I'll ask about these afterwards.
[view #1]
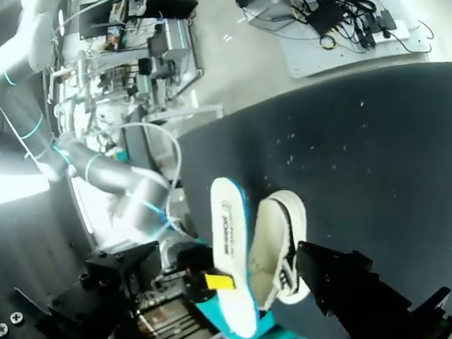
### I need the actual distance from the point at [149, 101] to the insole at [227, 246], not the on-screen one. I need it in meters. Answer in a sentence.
The segment joining the point at [149, 101] and the insole at [227, 246] has a length of 3.323m.

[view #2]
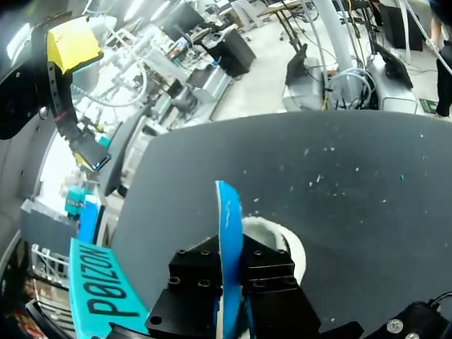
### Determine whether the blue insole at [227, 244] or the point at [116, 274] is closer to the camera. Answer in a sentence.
Looking at the blue insole at [227, 244] and the point at [116, 274], the camera sits closer to the blue insole at [227, 244].

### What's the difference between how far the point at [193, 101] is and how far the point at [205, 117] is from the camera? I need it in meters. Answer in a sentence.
The point at [193, 101] is farther from the camera than the point at [205, 117] by 0.383m.

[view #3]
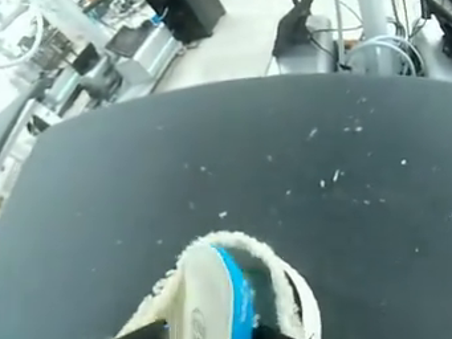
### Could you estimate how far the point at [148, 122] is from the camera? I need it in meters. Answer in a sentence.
Seen from the camera, the point at [148, 122] lies at a depth of 0.281m.

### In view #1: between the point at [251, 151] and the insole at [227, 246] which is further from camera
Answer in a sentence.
Of the point at [251, 151] and the insole at [227, 246], the one with the larger depth is the point at [251, 151].

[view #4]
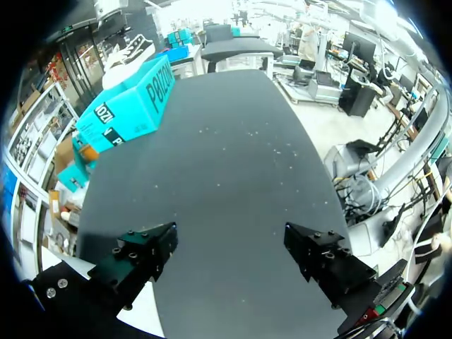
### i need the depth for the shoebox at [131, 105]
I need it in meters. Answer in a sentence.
The camera sees the shoebox at [131, 105] at a depth of 0.292m.

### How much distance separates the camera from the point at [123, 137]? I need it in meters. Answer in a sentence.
From the lens, the point at [123, 137] is about 0.370m away.

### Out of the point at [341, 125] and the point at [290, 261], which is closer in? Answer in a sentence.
Of the point at [341, 125] and the point at [290, 261], the shallower in depth is the point at [290, 261].

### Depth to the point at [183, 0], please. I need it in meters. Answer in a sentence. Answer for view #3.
Along the camera's viewing axis, the point at [183, 0] is 1.759m out.

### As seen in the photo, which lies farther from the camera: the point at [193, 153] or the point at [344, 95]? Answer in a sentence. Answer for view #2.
Measured from the camera, the farther of the point at [193, 153] and the point at [344, 95] is the point at [344, 95].

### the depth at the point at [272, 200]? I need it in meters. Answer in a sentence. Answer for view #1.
Seen from the camera, the point at [272, 200] lies at a depth of 0.293m.

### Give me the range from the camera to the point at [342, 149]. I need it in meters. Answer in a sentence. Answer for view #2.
From the look of it, the point at [342, 149] is 0.151m from the camera.

